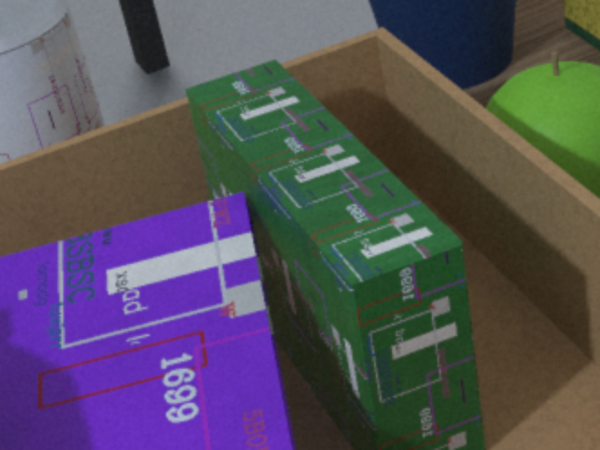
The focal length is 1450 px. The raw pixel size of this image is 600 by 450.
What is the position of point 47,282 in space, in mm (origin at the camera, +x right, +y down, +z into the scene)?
(-92, 21, 529)

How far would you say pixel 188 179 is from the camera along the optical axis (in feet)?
2.093

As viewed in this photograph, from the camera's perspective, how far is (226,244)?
523mm

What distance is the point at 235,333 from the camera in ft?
1.587

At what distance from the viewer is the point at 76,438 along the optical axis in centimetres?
46.1

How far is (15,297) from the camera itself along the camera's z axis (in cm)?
52.6

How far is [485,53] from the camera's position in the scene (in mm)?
734

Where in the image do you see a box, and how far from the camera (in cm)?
(349, 273), 45.9 cm

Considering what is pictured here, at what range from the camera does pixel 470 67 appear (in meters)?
0.736

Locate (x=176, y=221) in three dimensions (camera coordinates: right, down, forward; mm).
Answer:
(-46, -1, 541)

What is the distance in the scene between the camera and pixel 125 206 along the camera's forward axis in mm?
632
